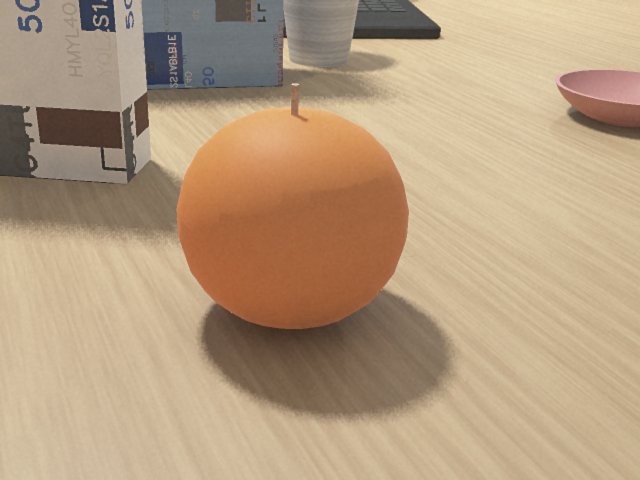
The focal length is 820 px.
[request] Of the spot at pixel (384, 202) and the spot at pixel (89, 56), which lies nearer to the camera?
[reply] The spot at pixel (384, 202).
[request] I need the depth offset of the spot at pixel (42, 14) relative to the spot at pixel (259, 160), please. In centimeters, please. Round it.
[reply] 13 cm.
[request] Need depth of the spot at pixel (341, 217) from the camera. In centimeters, please. Round it.
[reply] 25 cm.
[request] Give an estimate of the distance between the spot at pixel (341, 217) and the spot at pixel (89, 56). In centimeters, please. Round it.
[reply] 20 cm.
[request] How distant is the spot at pixel (259, 160) from the spot at pixel (42, 14) in centimeters? Round it.
[reply] 19 cm.
[request] distance the spot at pixel (539, 225) and the spot at pixel (384, 202)
In centimeters, please. Round it.
[reply] 14 cm.
[request] Tell me how far into the scene the spot at pixel (55, 77) sits, measured from the camera. In centimeters, please. Round it.
[reply] 39 cm.
[request] For this image, determine the depth of the spot at pixel (539, 225). In centimeters, please. Round it.
[reply] 38 cm.
